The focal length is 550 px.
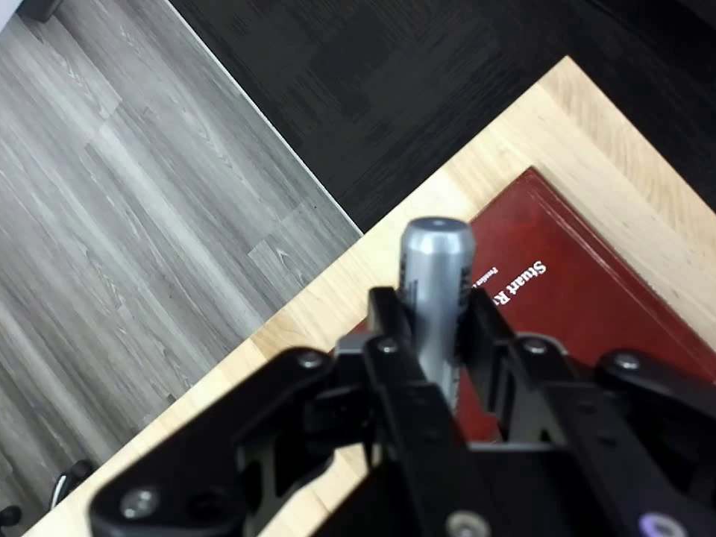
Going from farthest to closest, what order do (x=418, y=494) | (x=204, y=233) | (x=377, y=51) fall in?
(x=204, y=233), (x=377, y=51), (x=418, y=494)

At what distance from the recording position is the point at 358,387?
122mm

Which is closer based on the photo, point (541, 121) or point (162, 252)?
point (541, 121)

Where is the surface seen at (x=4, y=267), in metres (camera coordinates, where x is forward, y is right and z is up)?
(1.661, -1.104, 0.004)

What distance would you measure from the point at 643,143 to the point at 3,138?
1774 mm

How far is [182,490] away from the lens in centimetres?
8.3

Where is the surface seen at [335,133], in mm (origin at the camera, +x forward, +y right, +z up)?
(1331, -55, 330)

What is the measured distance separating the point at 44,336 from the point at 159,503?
6.070 ft

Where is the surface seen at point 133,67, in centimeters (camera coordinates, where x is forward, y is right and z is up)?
(144.6, -60.3, 54.1)

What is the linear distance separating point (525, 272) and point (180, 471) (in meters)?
0.309

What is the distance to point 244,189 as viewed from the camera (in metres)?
1.415

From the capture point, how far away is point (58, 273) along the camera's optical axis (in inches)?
63.36

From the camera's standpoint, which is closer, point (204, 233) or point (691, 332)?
point (691, 332)

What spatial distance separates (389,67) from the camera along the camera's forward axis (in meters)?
1.275

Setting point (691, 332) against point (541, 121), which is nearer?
point (691, 332)

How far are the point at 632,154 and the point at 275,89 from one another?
1.116 meters

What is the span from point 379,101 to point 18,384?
1.440m

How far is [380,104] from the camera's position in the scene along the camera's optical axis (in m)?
1.294

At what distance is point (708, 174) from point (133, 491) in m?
1.327

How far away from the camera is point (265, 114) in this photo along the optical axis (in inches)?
53.94

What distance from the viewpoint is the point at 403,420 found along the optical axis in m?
0.095

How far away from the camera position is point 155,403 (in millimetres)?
1580

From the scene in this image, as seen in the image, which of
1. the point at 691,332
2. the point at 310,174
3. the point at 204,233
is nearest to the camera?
the point at 691,332
